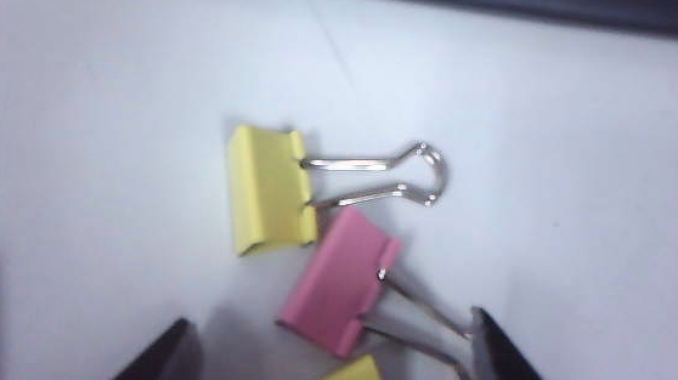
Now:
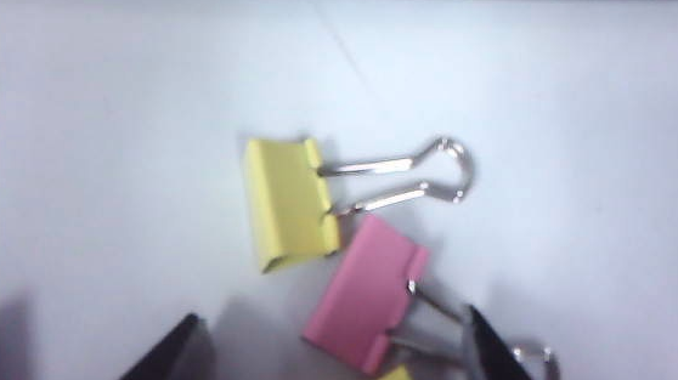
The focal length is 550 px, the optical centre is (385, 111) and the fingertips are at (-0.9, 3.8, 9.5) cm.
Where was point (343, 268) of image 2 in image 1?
[320, 257]
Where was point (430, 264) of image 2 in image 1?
[400, 255]
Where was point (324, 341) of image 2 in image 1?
[300, 325]
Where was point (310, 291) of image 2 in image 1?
[284, 276]
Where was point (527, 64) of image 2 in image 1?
[502, 84]
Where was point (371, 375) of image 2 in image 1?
[343, 358]
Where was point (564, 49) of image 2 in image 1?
[536, 73]
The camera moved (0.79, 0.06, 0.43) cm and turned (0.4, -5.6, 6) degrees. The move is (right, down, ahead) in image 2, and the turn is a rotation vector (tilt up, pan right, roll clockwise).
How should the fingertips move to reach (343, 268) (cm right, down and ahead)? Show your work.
Match in image 1: (320, 257)
Lens distortion: small
With the camera's turn undone = (320, 257) rotated by (-0.4, 5.6, -6) degrees = (390, 263)
Shift in x = 390 - 343 = 47 px
Pixels from centre = 390 - 385 = 5 px
Depth = (focal length * move right - pixels from centre * move ahead) / shift = (550 * 0.79 - 5 * 0.43) / 47 = (434.5 - 2.15) / 47 = 432.35 / 47 = 9.2 cm
Right of the camera = (x - centre x) * depth / focal length = (343 - 385) * 9.2 / 550 = -0.7 cm
Down from the camera = (y - centre y) * depth / focal length = (268 - 111) * 9.2 / 550 = 2.6 cm
From the fingertips = (right, down, depth) - fingertips = (-0.7, 2.6, 9.2) - (-0.9, 3.8, 9.5) = (0.2, -1.2, -0.3) cm
Between the fingers? maybe
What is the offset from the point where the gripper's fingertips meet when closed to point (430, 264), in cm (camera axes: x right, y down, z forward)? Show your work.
Match in image 1: (400, 255)
Lens distortion: small
With the camera's turn undone = (400, 255) rotated by (-0.4, 5.6, -6) degrees = (469, 255)
Shift in x = 469 - 430 = 39 px
Pixels from centre = 469 - 385 = 84 px
Depth = (focal length * move right - pixels from centre * move ahead) / shift = (550 * 0.79 - 84 * 0.43) / 39 = (434.5 - 36.12) / 39 = 398.38 / 39 = 10.2 cm
Right of the camera = (x - centre x) * depth / focal length = (430 - 385) * 10.2 / 550 = 0.8 cm
Down from the camera = (y - centre y) * depth / focal length = (264 - 111) * 10.2 / 550 = 2.8 cm
From the fingertips = (right, down, depth) - fingertips = (0.8, 2.8, 10.2) - (-0.9, 3.8, 9.5) = (1.7, -1.0, 0.7) cm
Between the fingers? maybe
